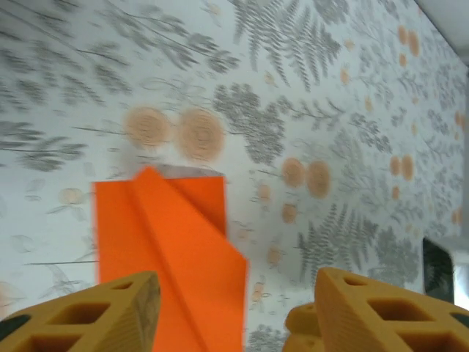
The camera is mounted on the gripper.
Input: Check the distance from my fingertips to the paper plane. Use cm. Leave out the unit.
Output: 10.5
